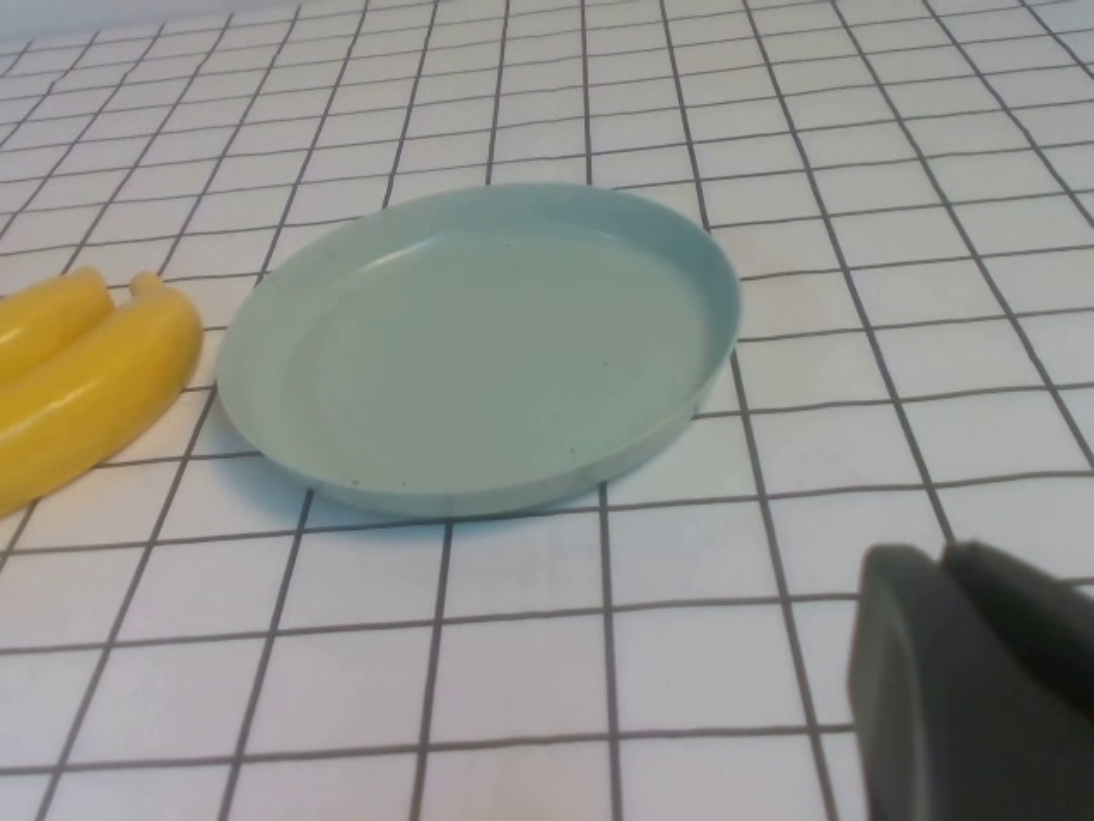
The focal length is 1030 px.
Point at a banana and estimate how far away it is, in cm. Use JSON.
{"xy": [93, 397], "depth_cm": 36.0}
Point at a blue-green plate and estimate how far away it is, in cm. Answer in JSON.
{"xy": [476, 351], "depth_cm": 38.9}
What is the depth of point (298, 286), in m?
0.422
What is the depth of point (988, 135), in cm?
46.6
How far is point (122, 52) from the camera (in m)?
0.703
